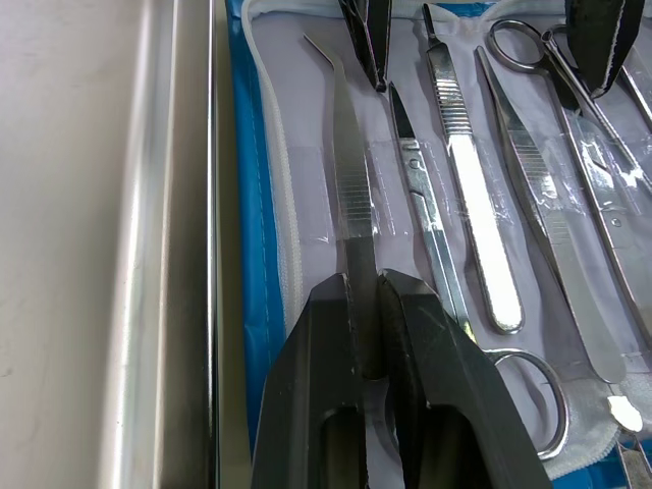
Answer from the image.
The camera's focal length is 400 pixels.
So how far away from us is the bent-tip forceps at (346, 172) in this picture, in centimeters?
Answer:
11.8 cm.
So how far away from us is point (403, 299) in this picture, in centimeters?
Answer:
7.8 cm.
So how far away from us is point (347, 314) in this picture, in centimeters?
Answer:
7.5 cm.
So how far away from us is point (593, 432) in this picture, in centimeters?
Answer:
9.4 cm.
So how far away from us is point (13, 263) in this picture, in centimeters?
Answer:
11.6 cm.
So how far away from us is point (248, 233) in this picture, in centimeters?
Answer:
10.5 cm.
